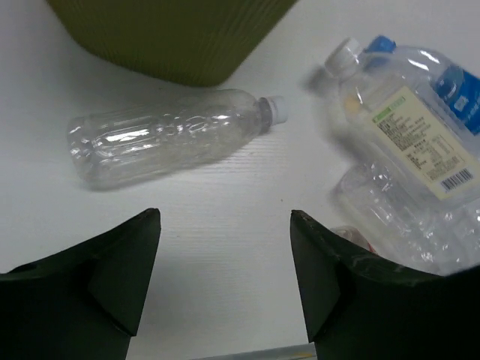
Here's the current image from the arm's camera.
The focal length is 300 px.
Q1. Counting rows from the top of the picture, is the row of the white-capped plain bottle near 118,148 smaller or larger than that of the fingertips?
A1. The row number is smaller for the white-capped plain bottle near 118,148.

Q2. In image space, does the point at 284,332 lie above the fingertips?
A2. No.

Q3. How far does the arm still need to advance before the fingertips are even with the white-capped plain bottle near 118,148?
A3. That'd be 14 cm.

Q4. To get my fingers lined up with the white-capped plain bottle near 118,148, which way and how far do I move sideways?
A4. Probably 12 cm to the left.

